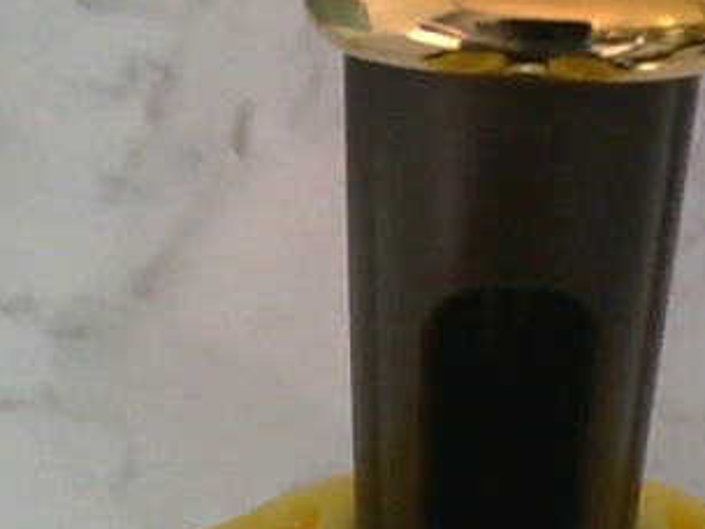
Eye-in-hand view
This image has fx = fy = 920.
[request] Range to the spot at (66, 497) in inches?
[reply] Approx. 12.3 in
[request] What is the distance between the camera and the spot at (402, 404) in inches?
[reply] Approx. 2.6 in
[request] Report the point-to-point distance between the spot at (223, 237) and the spot at (66, 497). (in inches)
[reply] Approx. 4.4 in
[request] Is the spot at (147, 270) set back farther from the camera than the spot at (676, 151)? (yes/no)
[reply] Yes
[request] So how far away from us is the spot at (223, 237) in this picture in inches?
[reply] Approx. 10.3 in
[request] Checking: how far is the spot at (300, 279) from the spot at (147, 270) in inches?
[reply] Approx. 2.0 in
[request] What's the camera depth reading for the spot at (300, 279) in inches?
[reply] Approx. 10.0 in
